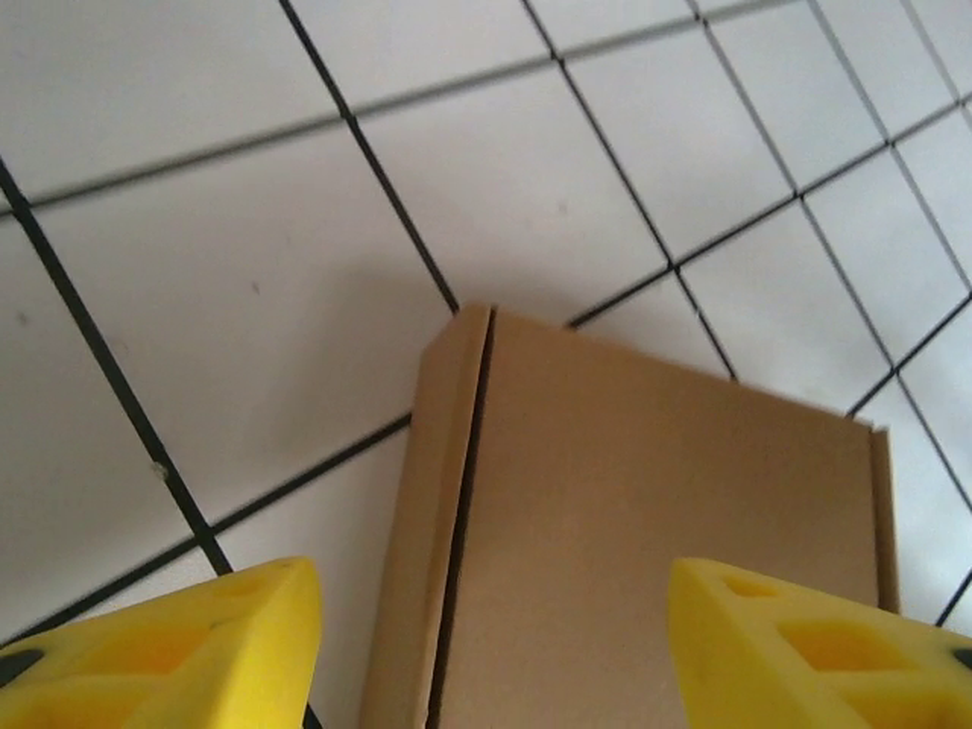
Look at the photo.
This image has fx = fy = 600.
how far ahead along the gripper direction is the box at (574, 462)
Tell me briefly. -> 5.9 cm more.
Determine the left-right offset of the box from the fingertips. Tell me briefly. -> Estimate: 2.2 cm right.
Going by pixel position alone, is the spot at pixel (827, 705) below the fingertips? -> Yes.
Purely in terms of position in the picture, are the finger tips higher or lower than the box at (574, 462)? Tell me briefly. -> The finger tips are lower in the picture.
